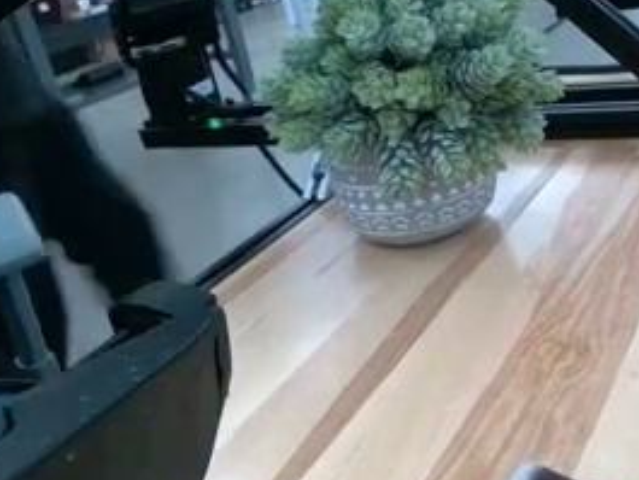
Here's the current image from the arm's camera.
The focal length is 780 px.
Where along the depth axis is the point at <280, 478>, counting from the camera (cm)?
28.4 cm.
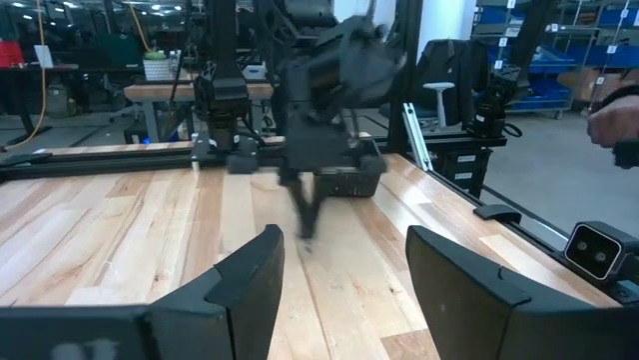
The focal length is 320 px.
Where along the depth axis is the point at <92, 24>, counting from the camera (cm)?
314.3 cm.
